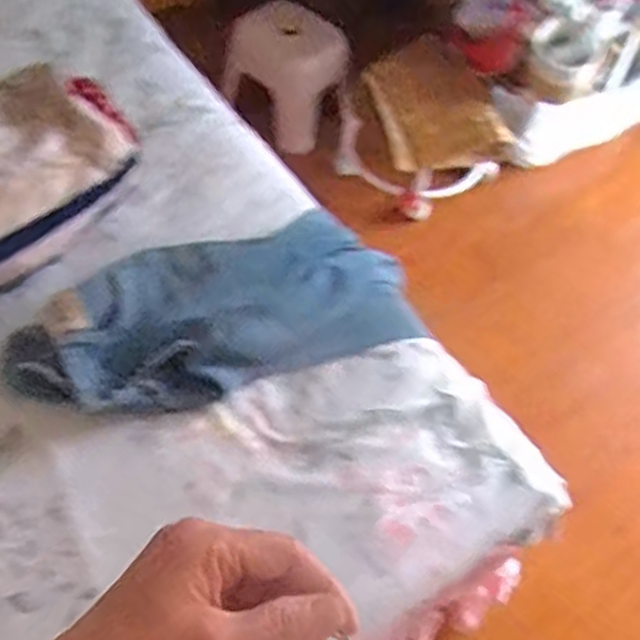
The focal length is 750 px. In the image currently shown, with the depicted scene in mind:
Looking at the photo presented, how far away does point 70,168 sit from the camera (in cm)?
105.0

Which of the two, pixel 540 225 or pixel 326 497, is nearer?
pixel 326 497

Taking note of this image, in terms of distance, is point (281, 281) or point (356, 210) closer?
point (281, 281)

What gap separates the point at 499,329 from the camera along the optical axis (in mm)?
1866

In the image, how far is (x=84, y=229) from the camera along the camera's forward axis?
1080 millimetres

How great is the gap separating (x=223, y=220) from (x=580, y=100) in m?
1.341

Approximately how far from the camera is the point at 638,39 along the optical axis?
1944 millimetres

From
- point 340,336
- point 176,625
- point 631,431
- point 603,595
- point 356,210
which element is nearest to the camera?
point 176,625

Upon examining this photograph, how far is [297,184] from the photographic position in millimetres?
1300

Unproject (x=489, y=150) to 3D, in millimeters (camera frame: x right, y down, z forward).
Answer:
(387, -387, 1732)

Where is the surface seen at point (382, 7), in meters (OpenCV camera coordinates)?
(0.179, -0.895, 2.156)

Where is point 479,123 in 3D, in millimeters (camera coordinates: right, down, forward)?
(354, -437, 1679)

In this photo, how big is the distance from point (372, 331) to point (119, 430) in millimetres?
366

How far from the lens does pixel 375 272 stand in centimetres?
114.6

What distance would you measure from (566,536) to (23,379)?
3.563ft

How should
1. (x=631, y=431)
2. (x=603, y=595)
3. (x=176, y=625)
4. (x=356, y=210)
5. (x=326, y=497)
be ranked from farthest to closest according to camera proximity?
1. (x=356, y=210)
2. (x=631, y=431)
3. (x=603, y=595)
4. (x=326, y=497)
5. (x=176, y=625)

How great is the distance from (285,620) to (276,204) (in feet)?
3.293

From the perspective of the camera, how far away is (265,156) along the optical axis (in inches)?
51.73

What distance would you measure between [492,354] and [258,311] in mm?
939

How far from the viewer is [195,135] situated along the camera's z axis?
130.6 centimetres

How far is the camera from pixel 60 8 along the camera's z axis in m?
1.468

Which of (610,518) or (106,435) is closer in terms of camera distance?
(106,435)

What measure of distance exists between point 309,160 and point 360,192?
20.5cm
